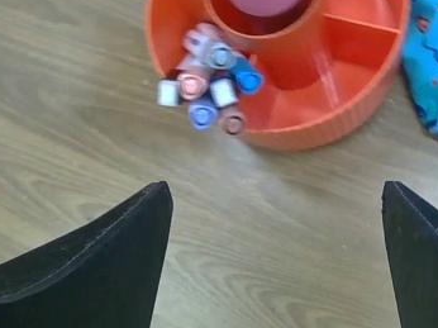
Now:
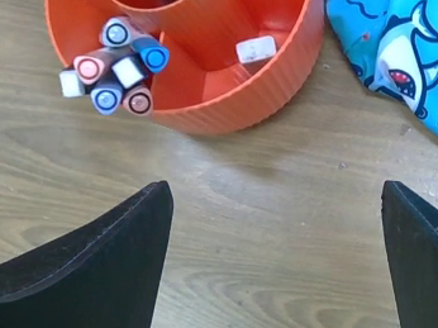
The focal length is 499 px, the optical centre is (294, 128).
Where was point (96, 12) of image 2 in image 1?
[186, 17]
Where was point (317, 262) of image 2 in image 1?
[351, 285]
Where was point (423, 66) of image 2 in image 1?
out of view
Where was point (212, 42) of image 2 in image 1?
[296, 70]
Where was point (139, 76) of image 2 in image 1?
[234, 98]
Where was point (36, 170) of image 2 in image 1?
[99, 150]
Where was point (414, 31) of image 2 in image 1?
out of view
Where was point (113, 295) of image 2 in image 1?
on the gripper
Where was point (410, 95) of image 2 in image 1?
out of view
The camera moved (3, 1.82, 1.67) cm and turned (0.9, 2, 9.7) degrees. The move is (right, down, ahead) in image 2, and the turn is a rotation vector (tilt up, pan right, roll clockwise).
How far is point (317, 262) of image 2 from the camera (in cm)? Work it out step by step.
In image 1: (351, 285)
Lens distortion: small
With the camera's turn undone = (351, 285) rotated by (-0.9, -2, -9.7) degrees = (360, 283)
Disparity in x = 360 - 317 = 43 px
Pixels from centre = 360 - 294 = 66 px
Depth = (focal length × move right - pixels from centre × move ahead) / disparity = (499 × 3 - 66 × 1.67) / 43 = (1497 - 110.22) / 43 = 1386.78 / 43 = 32.3 cm
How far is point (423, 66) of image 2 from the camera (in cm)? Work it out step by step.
In image 1: out of view, so can't triangulate
Depth by eye ≈ 29.8 cm
